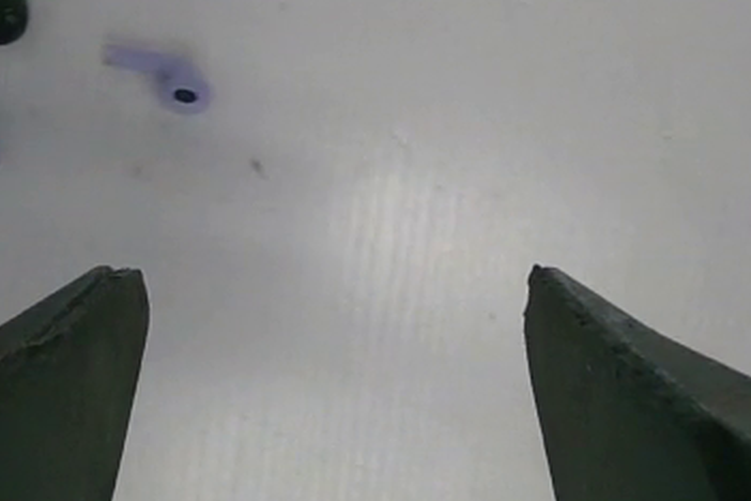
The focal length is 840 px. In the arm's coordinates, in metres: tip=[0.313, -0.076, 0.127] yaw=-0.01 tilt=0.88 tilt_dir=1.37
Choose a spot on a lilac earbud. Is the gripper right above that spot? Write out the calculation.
Lilac earbud: pixel (185, 93)
Where the gripper would land: (256, 236)
Error right in the image ≈ -0.021 m
Error up in the image ≈ 0.042 m
Image right, in the arm's axes = (cos(yaw), sin(yaw)) = (cos(-0.01), sin(-0.01)) = (1.000, -0.010)
Image up, in the arm's axes = (-sin(yaw), cos(yaw)) = (0.010, 1.000)
Move = error right · image right + error up · image up = -0.021 · (1.000, -0.010) + 0.042 · (0.010, 1.000) = (-0.021, 0.042) m
New position = tip + move = (0.313, -0.076) + (-0.021, 0.042) = (0.292, -0.034) m
Distance to move = √((-0.021)² + 0.042²) = 0.047 m
Lined up (within 0.02 m)? 0.047 ≥ 0.02, so no
